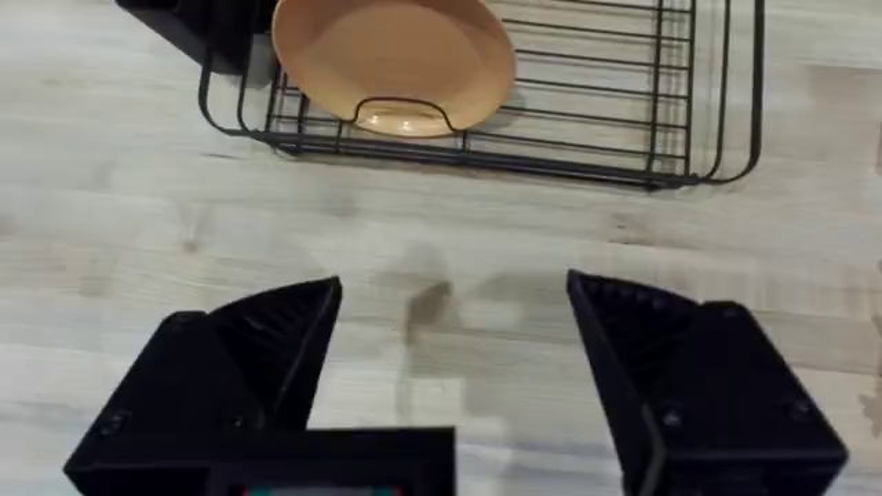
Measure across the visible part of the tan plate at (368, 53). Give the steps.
True span ≈ 17.5 cm
Edge pixels: (284, 68), (513, 68)
Span in the image = 513 - 284 = 229 px
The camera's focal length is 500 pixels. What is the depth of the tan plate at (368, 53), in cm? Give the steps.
Depth = focal length * true span / span in the image = 500 * 17.5 / 229 = 38.2 cm
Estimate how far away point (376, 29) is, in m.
0.374
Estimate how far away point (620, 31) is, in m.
0.473
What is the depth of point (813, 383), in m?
0.429
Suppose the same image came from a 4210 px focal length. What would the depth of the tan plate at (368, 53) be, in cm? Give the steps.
Depth = focal length * true span / span in the image = 4210 * 17.5 / 229 = 321.7 cm
